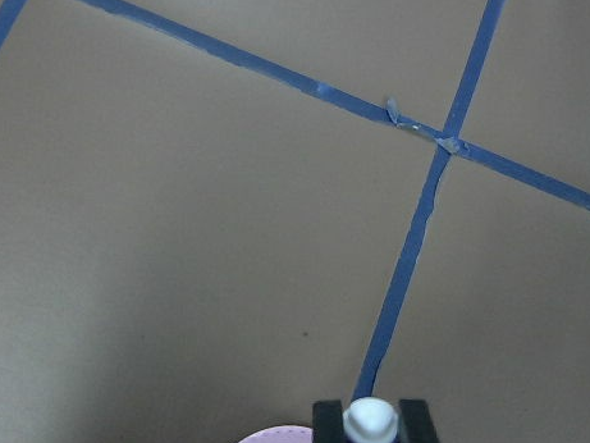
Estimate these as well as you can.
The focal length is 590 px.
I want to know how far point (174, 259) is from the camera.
approx. 30.7 cm
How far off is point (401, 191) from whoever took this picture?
approx. 33.1 cm
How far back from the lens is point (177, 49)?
approx. 32.9 cm
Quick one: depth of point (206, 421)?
approx. 29.4 cm
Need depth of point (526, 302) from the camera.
approx. 32.8 cm
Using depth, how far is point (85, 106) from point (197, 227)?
approx. 8.6 cm
